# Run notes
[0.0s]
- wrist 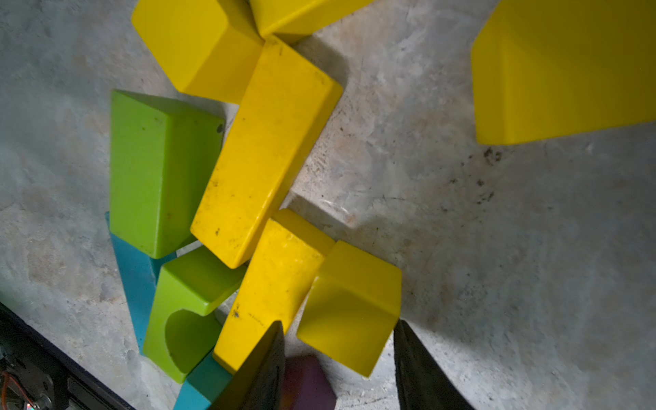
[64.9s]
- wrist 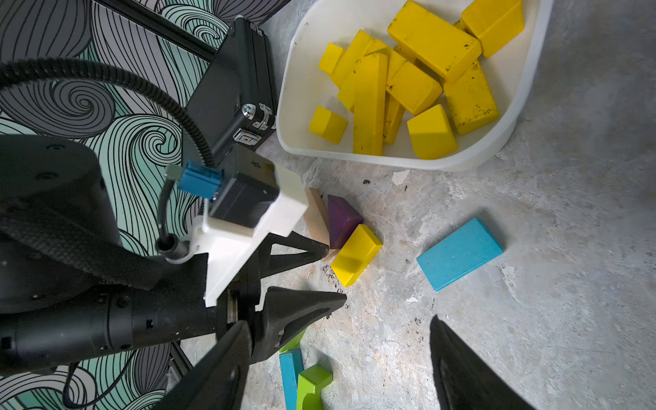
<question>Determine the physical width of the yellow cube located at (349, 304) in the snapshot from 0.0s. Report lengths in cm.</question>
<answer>3.0 centimetres</answer>
